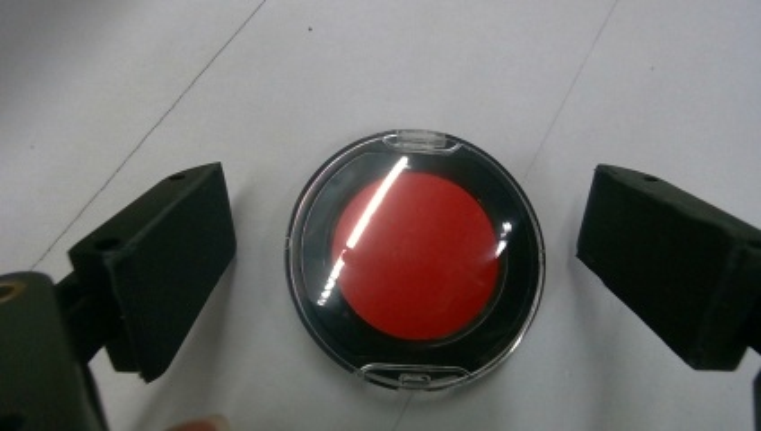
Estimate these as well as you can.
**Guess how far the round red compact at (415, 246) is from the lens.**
Approx. 0.09 meters.

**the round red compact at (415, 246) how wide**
Approx. 0.06 meters.

